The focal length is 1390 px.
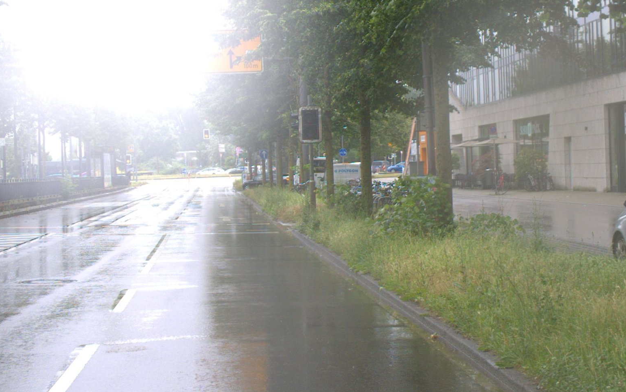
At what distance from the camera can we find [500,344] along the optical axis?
35.6 feet

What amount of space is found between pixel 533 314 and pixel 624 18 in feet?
8.99

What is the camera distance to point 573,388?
27.8 ft

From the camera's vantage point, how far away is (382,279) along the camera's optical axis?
1804 cm

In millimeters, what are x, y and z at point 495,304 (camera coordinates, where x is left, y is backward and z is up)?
(-1619, -12355, -955)

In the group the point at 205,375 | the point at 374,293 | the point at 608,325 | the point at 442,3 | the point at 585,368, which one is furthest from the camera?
the point at 205,375

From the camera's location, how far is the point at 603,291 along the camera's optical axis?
12.6 meters

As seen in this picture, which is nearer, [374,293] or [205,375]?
[374,293]

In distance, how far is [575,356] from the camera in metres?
9.20

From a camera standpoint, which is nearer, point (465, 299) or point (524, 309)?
point (524, 309)

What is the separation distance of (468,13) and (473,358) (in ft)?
35.1

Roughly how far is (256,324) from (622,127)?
56.7 feet

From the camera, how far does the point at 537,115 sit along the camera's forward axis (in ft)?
238

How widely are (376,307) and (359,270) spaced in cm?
132

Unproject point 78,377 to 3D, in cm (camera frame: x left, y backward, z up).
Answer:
(173, -1030, -133)

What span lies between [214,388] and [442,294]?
137 ft

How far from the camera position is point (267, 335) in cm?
5561

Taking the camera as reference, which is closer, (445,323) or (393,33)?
(445,323)

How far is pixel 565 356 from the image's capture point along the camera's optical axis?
30.4ft

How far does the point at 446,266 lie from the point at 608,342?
7059mm

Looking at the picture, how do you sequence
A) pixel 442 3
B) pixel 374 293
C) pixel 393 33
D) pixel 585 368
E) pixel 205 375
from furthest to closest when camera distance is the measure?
1. pixel 205 375
2. pixel 393 33
3. pixel 442 3
4. pixel 374 293
5. pixel 585 368

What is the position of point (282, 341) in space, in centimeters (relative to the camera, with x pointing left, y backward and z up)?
(121, -5563, -579)

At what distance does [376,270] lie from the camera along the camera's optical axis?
1888cm
